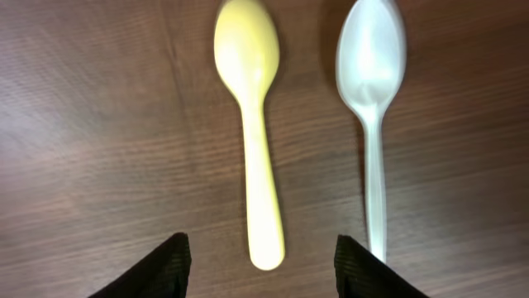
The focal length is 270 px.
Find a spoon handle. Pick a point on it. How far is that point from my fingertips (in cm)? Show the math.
Where the fingertips would meet: pixel (261, 246), depth ~ 9.5 cm
Spoon handle: pixel (263, 215), depth ~ 16.0 cm
Ahead = object depth - fingertip depth = 16.0 - 9.5 = 6.5 cm
Right of the fingertips ~ 0.1 cm
Down from the fingertips ~ 0.5 cm
Straight-line distance = sqrt(ahead**2 + right**2 + down**2) = sqrt(6.5**2 + 0.1**2 + 0.5**2) = 6.5 cm
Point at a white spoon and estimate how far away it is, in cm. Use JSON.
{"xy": [372, 44], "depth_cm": 13.9}
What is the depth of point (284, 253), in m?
0.17
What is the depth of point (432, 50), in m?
0.16
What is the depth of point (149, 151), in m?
0.15
